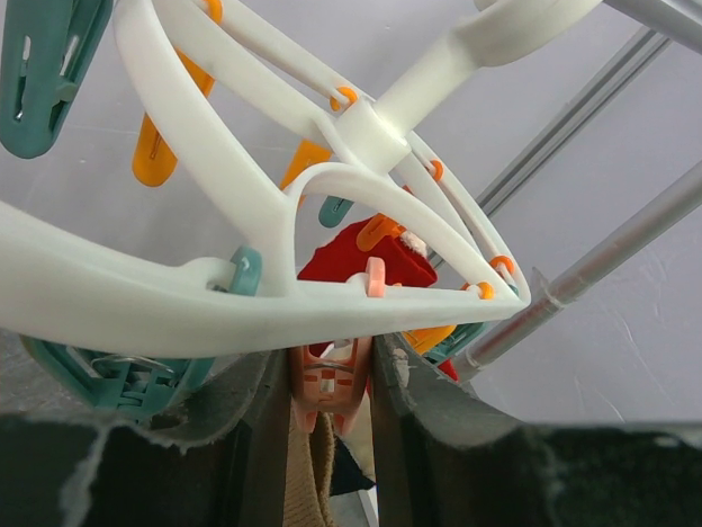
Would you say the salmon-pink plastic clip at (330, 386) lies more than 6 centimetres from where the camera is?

Yes

